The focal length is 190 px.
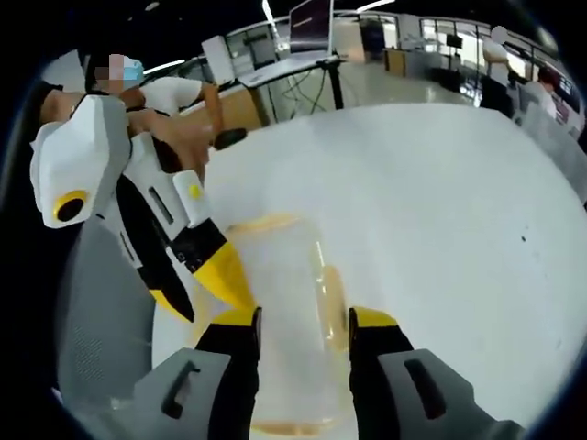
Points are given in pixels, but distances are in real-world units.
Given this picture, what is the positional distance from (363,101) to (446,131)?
2.54 meters

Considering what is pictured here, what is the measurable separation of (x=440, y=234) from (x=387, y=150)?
18.9cm

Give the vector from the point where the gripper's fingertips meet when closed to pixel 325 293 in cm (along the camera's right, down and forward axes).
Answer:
(1.4, 1.8, 6.7)

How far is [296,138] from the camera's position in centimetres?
40.9

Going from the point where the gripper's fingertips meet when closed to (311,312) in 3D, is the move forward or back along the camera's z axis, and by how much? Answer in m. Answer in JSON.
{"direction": "forward", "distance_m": 0.058}

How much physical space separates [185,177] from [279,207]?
7.72 inches

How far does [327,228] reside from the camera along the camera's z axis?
243 millimetres

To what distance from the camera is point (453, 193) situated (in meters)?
0.23

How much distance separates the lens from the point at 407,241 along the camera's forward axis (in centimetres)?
20.6

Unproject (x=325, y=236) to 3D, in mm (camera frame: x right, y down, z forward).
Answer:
(30, 15, 237)

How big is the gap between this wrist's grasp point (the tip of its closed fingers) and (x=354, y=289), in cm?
7.8

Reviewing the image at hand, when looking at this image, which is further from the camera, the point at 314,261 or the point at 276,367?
the point at 314,261

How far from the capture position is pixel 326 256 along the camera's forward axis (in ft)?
0.73

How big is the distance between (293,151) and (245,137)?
198 mm

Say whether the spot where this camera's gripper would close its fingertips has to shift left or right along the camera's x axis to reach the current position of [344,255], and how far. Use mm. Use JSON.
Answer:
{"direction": "right", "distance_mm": 38}

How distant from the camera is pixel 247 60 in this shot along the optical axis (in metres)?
3.40

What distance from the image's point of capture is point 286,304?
19.6 centimetres

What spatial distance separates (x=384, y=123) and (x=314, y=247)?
35.6 cm

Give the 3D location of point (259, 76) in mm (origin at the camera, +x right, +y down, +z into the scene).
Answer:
(-123, -433, 444)

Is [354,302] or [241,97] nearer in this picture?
[354,302]

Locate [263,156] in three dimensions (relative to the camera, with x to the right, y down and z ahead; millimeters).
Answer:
(-79, -143, 392)

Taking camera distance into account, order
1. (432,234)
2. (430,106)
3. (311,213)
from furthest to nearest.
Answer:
(430,106) > (311,213) > (432,234)

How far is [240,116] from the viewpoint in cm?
152.9

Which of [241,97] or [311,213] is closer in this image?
[311,213]

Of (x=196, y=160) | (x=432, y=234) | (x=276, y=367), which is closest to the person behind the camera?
(x=196, y=160)

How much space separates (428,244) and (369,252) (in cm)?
7.7

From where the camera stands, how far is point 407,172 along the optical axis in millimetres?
272
